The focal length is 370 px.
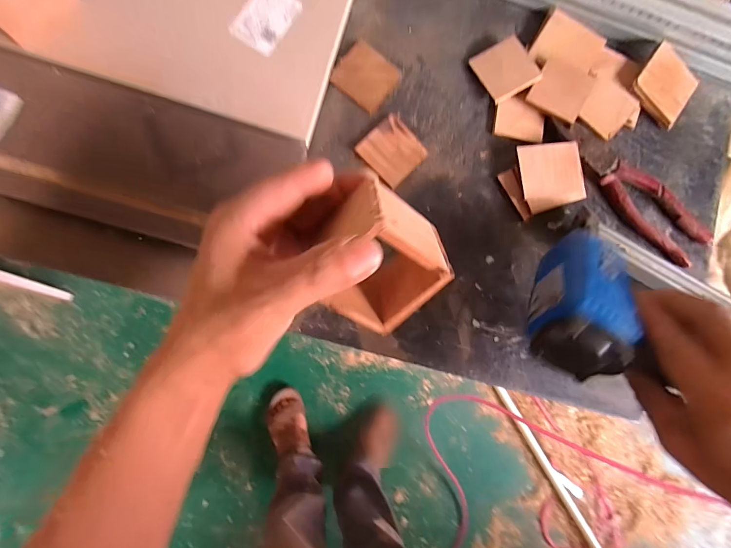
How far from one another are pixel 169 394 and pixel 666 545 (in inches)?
66.75

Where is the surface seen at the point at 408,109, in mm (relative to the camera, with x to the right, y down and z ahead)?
(41, -158, 359)

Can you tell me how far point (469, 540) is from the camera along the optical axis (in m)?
1.14

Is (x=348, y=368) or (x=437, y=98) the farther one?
(x=348, y=368)

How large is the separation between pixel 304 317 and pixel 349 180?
0.477ft

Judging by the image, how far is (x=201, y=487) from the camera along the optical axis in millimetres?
1047

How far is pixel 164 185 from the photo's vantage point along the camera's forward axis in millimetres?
311

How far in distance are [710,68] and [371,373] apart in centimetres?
97.8

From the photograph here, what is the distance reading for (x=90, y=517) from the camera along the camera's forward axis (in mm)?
184

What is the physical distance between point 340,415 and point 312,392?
107 millimetres

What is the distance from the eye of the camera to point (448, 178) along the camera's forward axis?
358 millimetres

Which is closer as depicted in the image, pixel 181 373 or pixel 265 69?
pixel 181 373

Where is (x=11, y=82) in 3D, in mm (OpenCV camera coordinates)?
(-283, -153, 298)

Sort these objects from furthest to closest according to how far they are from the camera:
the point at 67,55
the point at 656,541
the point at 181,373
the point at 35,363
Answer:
1. the point at 656,541
2. the point at 35,363
3. the point at 67,55
4. the point at 181,373

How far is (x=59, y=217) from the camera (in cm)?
31.1

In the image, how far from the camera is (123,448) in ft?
0.64

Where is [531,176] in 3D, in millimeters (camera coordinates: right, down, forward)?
(156, -92, 351)

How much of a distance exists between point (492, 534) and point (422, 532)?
0.22m

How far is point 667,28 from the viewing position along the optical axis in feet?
1.20

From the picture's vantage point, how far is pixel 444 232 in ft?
1.17

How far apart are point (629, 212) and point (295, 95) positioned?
0.34 meters

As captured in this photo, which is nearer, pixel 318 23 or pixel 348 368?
pixel 318 23

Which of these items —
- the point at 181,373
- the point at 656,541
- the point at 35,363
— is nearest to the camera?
the point at 181,373
